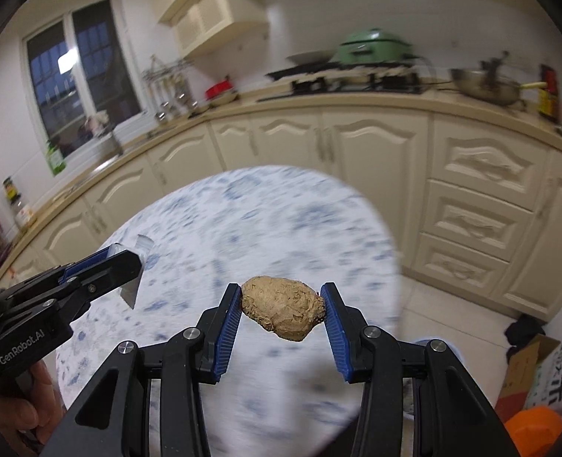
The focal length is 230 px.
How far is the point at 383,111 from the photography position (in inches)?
23.22

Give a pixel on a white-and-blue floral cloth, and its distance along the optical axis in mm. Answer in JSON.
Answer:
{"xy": [247, 223], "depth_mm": 330}

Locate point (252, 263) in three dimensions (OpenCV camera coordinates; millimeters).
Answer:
(-34, 41, 264)

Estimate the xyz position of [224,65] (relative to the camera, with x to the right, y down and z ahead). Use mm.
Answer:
(-479, -1383, 1550)

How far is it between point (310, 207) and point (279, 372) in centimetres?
22.5

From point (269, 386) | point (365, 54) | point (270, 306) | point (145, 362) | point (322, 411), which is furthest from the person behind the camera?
point (365, 54)

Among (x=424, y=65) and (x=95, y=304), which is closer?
(x=95, y=304)

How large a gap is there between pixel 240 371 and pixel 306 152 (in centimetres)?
88.2

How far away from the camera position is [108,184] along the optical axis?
94.9 cm

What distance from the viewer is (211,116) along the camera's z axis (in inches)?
46.44

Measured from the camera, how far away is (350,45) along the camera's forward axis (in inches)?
22.80

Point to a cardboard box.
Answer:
[521,372]

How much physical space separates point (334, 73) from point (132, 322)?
942mm

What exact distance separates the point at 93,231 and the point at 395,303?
1.358 m

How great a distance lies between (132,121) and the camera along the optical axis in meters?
1.348

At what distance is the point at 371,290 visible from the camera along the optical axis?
196 millimetres

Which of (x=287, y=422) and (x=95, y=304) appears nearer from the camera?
(x=287, y=422)

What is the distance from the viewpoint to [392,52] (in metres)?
0.525

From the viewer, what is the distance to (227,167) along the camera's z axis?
1.405m
